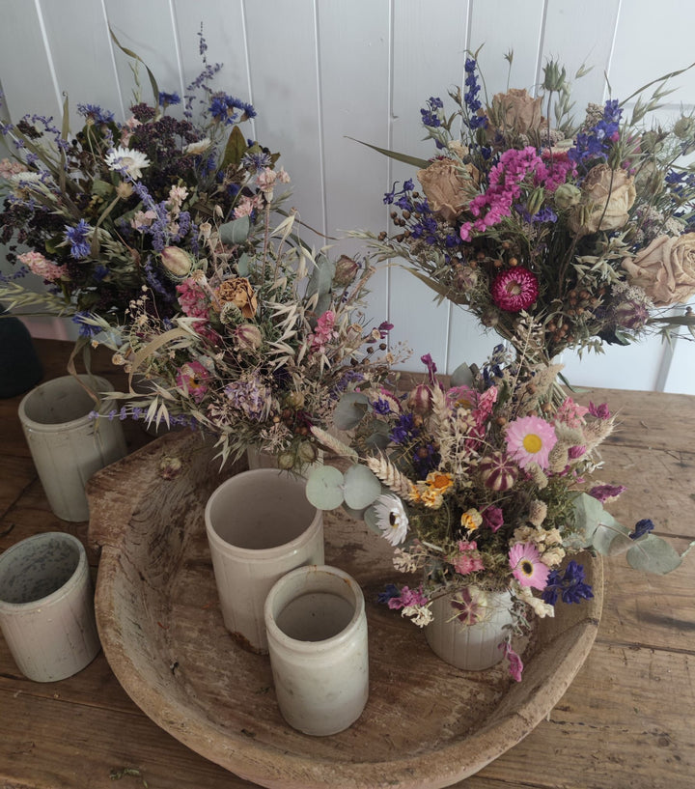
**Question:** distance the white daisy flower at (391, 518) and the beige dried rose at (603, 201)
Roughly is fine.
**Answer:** approximately 31 centimetres

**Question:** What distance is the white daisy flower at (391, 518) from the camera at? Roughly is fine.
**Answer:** approximately 75 centimetres

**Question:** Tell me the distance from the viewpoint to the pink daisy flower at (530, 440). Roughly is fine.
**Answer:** approximately 72 centimetres

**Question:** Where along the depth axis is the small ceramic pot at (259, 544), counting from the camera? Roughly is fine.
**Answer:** approximately 95 centimetres

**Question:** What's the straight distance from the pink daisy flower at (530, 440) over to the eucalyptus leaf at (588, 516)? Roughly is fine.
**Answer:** approximately 9 centimetres

